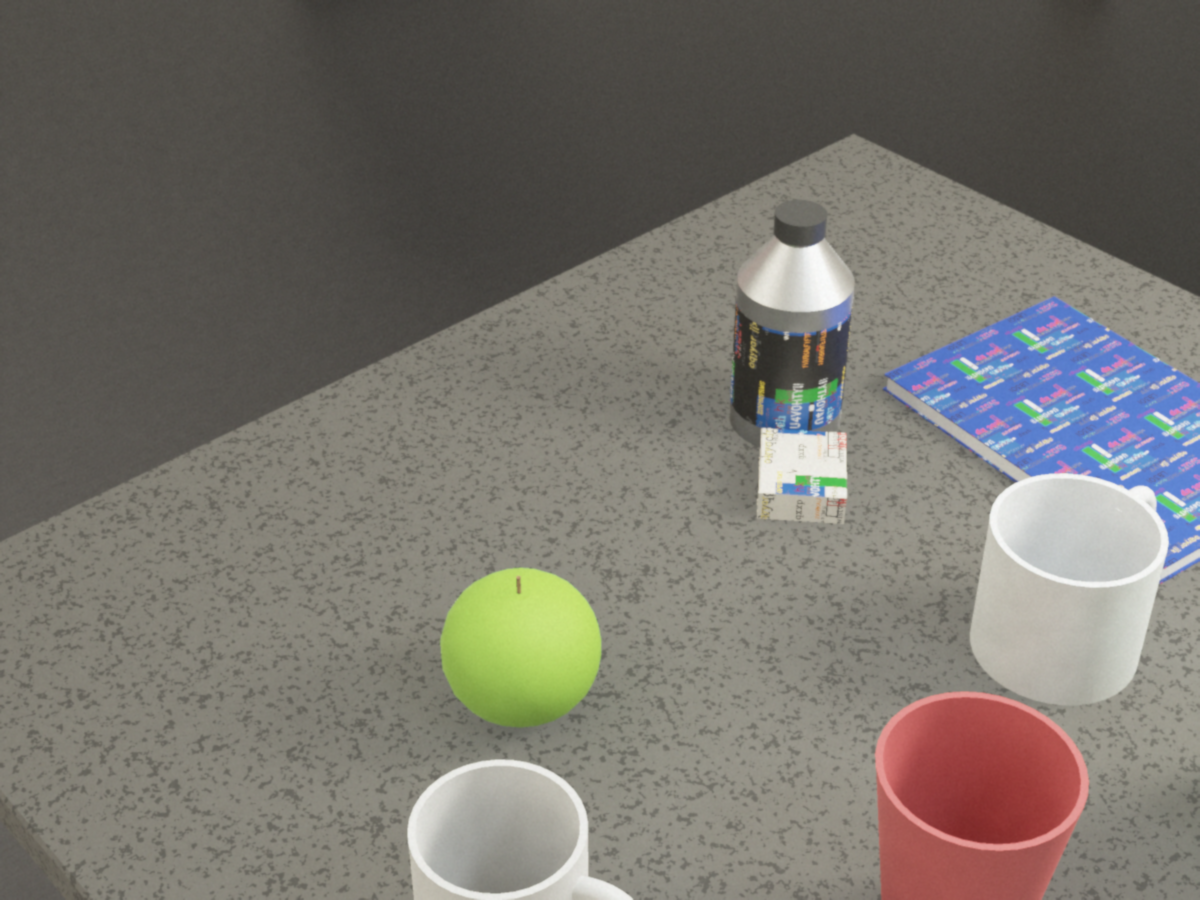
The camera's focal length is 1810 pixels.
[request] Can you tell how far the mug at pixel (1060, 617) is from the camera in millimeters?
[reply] That's 896 millimeters.
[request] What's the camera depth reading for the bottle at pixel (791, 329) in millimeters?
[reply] Estimated at 1042 millimeters.
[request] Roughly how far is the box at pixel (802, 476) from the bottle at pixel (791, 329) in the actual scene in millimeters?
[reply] It comes to 85 millimeters.
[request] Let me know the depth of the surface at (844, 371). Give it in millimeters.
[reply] 1087 millimeters from the camera.
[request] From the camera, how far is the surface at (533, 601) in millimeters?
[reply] 884 millimeters, roughly.
